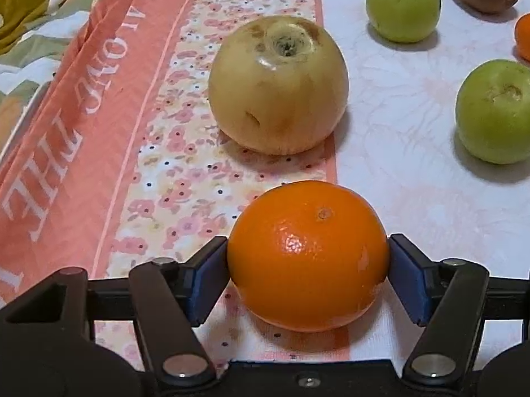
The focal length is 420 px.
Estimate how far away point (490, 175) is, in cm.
20.7
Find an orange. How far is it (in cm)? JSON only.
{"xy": [307, 248], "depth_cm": 12.5}
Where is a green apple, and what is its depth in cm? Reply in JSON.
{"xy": [502, 100], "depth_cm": 18.4}
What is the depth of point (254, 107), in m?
0.19
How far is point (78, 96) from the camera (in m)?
0.24
